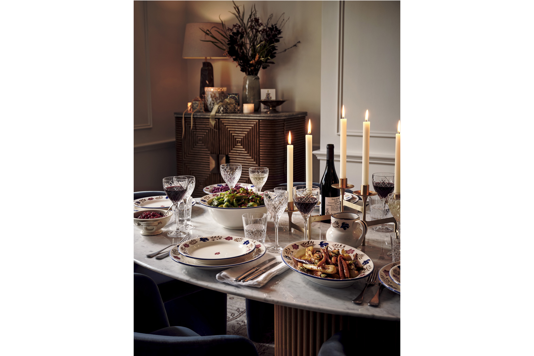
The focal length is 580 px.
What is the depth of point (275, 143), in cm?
381.2
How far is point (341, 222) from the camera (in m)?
1.87
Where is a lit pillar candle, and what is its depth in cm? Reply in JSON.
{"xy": [366, 151], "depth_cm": 195.6}
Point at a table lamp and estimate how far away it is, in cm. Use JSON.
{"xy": [202, 51], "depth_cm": 420.9}
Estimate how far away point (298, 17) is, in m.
4.14
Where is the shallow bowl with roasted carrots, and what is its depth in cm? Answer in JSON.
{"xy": [327, 262], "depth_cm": 166.8}
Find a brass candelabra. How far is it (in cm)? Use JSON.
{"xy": [344, 203], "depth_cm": 208.2}
